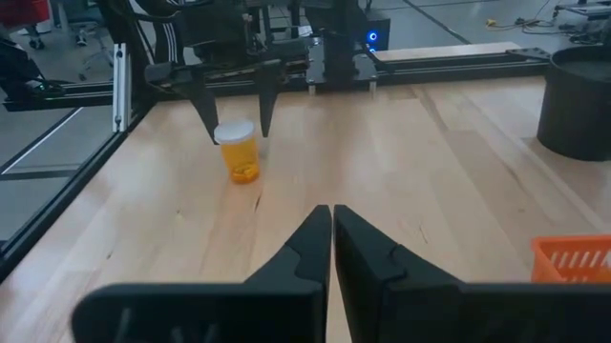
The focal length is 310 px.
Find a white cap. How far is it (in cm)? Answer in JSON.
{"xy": [234, 131], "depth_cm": 33.8}
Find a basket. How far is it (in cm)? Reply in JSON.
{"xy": [571, 256], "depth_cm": 21.4}
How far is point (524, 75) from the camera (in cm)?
53.4
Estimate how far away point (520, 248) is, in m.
0.269
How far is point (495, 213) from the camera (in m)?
0.302
